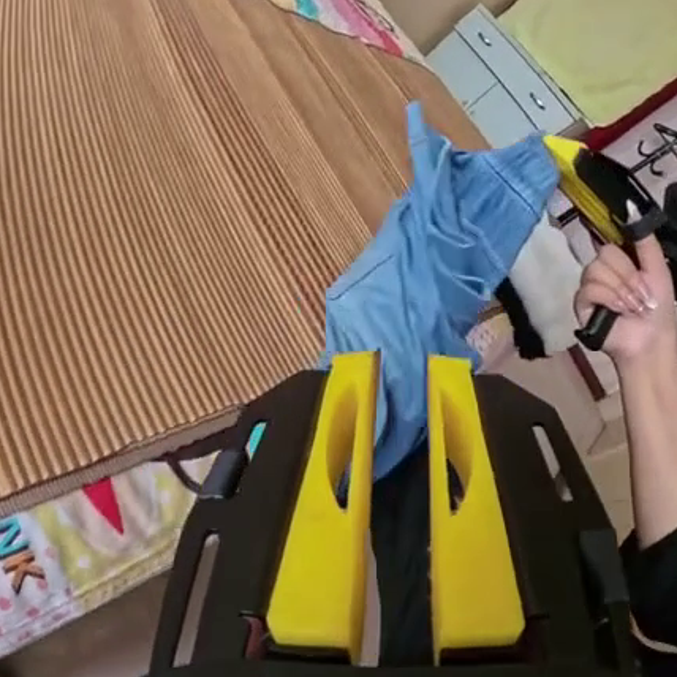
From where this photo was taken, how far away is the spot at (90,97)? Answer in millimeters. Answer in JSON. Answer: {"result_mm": 479}
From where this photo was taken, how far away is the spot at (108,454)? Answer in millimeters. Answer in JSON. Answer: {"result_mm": 320}
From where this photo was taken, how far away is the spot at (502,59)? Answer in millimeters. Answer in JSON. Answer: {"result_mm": 2142}
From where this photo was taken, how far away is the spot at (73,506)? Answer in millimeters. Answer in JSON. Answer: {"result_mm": 287}
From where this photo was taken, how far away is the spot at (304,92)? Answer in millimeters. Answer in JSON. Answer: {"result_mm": 819}
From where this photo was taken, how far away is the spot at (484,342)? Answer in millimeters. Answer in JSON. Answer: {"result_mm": 782}
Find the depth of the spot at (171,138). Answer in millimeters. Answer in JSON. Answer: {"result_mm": 541}
